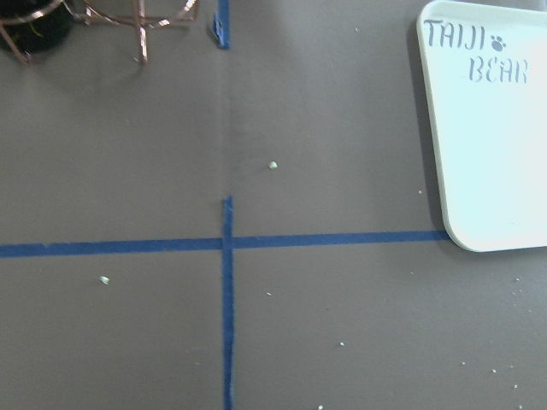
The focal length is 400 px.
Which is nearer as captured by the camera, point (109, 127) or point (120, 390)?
point (120, 390)

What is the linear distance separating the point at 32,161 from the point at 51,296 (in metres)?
0.104

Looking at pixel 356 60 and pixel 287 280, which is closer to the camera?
pixel 287 280

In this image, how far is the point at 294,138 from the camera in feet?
1.181

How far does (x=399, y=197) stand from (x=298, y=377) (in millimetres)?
186

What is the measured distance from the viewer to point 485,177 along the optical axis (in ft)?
1.334

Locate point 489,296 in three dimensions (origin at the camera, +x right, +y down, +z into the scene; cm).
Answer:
(20.9, 8.7, 38.4)

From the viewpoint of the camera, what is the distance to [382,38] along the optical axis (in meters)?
0.403

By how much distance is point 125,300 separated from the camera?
0.991ft

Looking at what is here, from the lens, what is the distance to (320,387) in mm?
329

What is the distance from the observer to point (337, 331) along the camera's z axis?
0.340 m

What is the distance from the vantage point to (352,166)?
371 millimetres

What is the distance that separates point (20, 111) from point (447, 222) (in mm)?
379

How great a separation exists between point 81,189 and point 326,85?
233 mm

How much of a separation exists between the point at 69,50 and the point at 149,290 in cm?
20.5

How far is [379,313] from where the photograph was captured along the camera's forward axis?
1.159ft

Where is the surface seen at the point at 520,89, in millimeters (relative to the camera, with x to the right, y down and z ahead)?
(273, -131, 439)

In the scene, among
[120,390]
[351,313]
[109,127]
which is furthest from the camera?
[351,313]

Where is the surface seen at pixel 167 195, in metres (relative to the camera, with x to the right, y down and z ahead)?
(-0.086, -0.010, 0.323)

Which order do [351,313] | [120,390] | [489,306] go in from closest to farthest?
[120,390] < [351,313] < [489,306]

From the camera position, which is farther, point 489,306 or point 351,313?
point 489,306

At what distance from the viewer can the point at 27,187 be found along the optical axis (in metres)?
0.298

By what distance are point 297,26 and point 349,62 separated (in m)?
0.061
